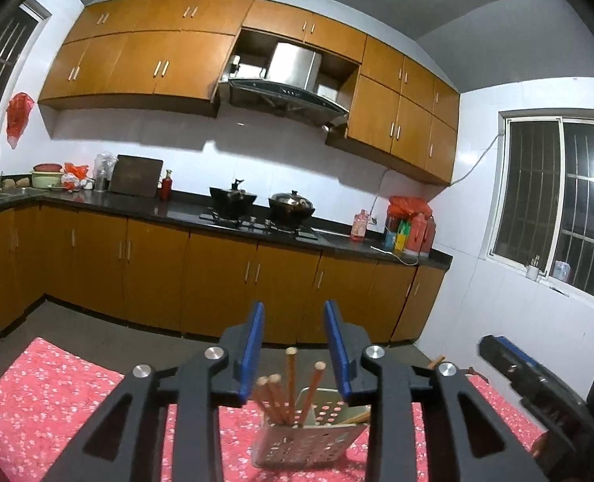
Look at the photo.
What is the true 3D distance from the surface at (237, 74) to the surface at (145, 256)? (in inches) No need to be exact. Answer in JSON.
=> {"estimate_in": 58}
From the camera's point of view, which is nearer: the surface at (97, 314) or the surface at (237, 74)? Answer in JSON.
=> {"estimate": "surface at (97, 314)"}
Determine the distance from the surface at (341, 376) to the surface at (412, 320). (in inches) No need to be exact. Answer in JSON.
=> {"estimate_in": 79}
Give me the direct distance from the surface at (157, 187) to the surface at (151, 355). (in inches) No need to be exact. Answer in JSON.
=> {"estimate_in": 46}
How far from the camera would you say the surface at (145, 256) is? (in inches) No need to be exact. Answer in JSON.
=> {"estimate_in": 46}
Looking at this photo, is the surface at (151, 355) farther from the camera than the surface at (341, 376)? Answer in JSON.
=> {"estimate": true}
